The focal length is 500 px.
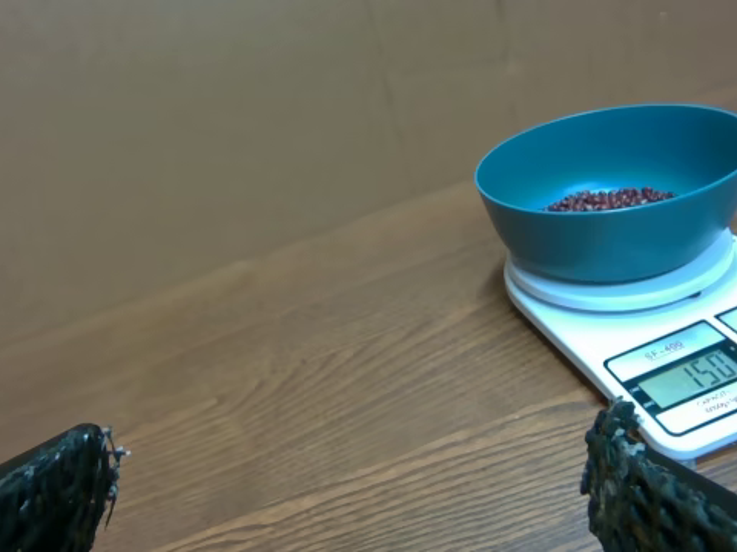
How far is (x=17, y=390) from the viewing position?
490 mm

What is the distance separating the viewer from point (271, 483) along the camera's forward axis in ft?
1.001

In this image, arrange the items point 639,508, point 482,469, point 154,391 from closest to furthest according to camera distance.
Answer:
point 639,508 < point 482,469 < point 154,391

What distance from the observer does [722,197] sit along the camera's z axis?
0.270 m

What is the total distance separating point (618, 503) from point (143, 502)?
320 mm

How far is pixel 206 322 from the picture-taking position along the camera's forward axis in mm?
500

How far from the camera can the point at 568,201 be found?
15.64 inches

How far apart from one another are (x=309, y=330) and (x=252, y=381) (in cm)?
6.8

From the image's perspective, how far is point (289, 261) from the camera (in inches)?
22.35

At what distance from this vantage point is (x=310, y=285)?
1.661ft

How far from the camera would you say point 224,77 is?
0.525m

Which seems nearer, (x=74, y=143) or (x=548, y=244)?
(x=548, y=244)

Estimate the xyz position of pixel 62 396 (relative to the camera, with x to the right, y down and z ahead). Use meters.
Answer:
(-0.289, 0.113, 0.458)

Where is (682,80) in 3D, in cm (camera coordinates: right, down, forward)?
(39.4, -24.7, 63.3)

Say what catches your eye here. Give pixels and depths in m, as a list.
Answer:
- display [702, 373]: 0.268 m

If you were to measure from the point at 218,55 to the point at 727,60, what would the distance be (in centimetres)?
61.9

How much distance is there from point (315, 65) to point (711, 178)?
387 mm

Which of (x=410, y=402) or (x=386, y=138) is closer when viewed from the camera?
(x=410, y=402)
